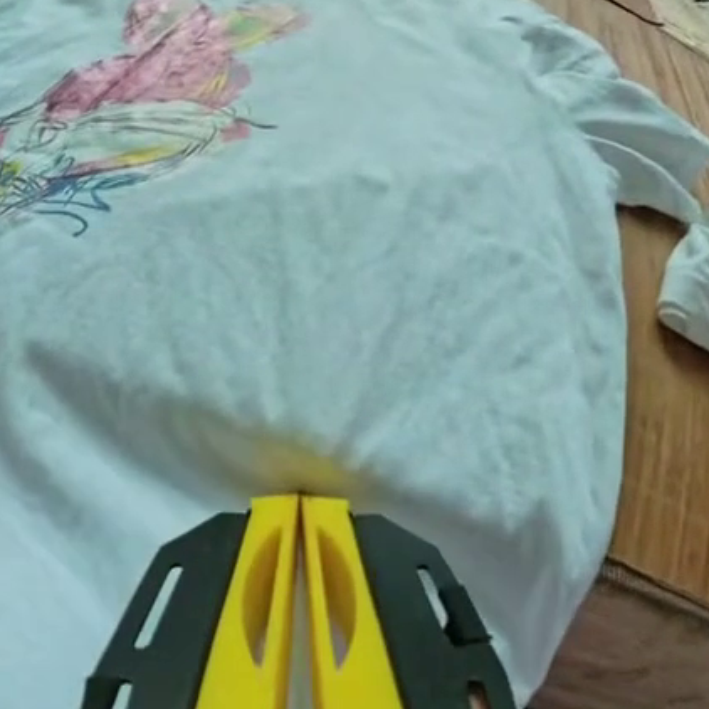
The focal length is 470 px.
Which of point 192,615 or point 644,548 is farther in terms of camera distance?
point 644,548

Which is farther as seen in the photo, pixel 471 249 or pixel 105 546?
pixel 471 249

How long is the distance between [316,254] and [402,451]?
9.6 cm

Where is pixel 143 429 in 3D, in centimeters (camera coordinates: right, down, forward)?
(-7.8, 2.4, 16.3)

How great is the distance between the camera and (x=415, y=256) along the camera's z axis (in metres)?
0.222

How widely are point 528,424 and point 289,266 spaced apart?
11.9 cm

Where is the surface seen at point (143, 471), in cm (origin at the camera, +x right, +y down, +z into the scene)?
(-7.7, 3.9, 15.6)

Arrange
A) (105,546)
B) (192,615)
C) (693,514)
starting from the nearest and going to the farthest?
(192,615)
(105,546)
(693,514)

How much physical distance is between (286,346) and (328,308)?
1.01 inches

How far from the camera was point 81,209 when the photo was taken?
0.704 feet

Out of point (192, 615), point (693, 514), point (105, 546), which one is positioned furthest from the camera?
point (693, 514)

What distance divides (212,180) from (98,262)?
0.227 feet

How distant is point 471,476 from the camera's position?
0.171 m

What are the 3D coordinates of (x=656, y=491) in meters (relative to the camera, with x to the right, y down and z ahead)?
(0.147, 0.053, 0.195)

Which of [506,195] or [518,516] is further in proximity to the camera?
[506,195]

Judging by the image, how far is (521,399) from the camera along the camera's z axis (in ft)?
0.625

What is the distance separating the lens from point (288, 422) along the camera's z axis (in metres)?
0.172

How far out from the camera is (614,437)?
0.188m

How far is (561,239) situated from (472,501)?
6.01 inches

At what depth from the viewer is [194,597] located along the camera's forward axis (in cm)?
7.6

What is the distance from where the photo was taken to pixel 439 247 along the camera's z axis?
22.7cm

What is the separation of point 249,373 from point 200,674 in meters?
0.127

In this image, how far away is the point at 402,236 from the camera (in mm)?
227
